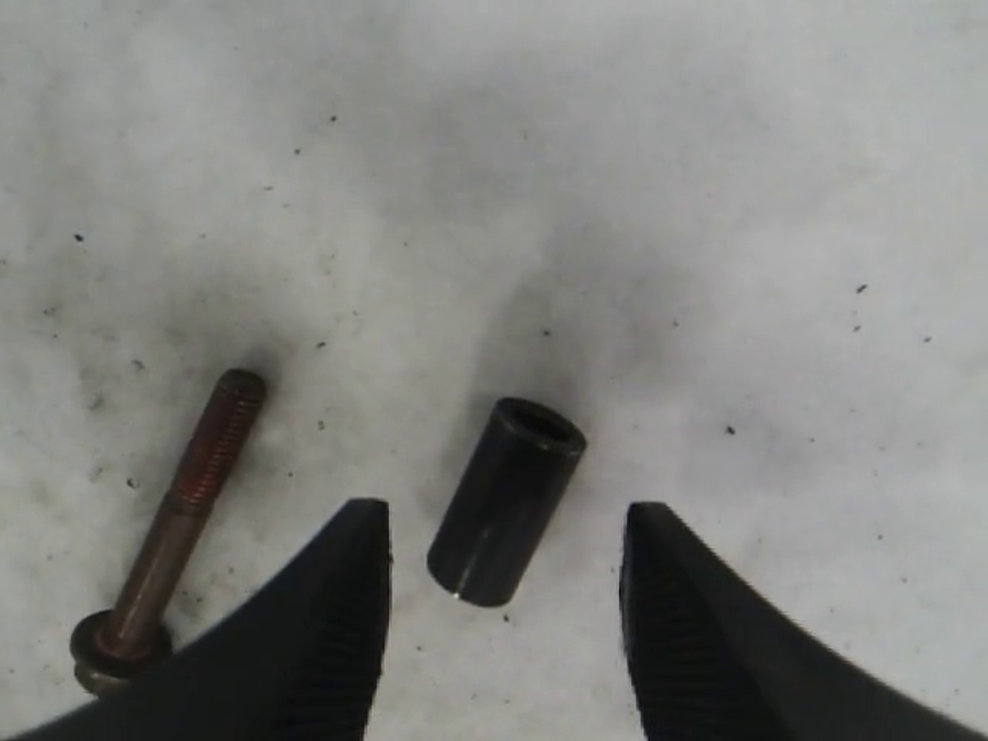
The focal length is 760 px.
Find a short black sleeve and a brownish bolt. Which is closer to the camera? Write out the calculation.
Short black sleeve: at (508, 500), depth ≈ 13.0 cm
Brownish bolt: at (172, 530), depth ≈ 15.3 cm
Compare the depths: 13.0 < 15.3
Closer: short black sleeve
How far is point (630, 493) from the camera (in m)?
0.142
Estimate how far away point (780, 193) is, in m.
0.127
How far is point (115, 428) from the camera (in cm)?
16.3
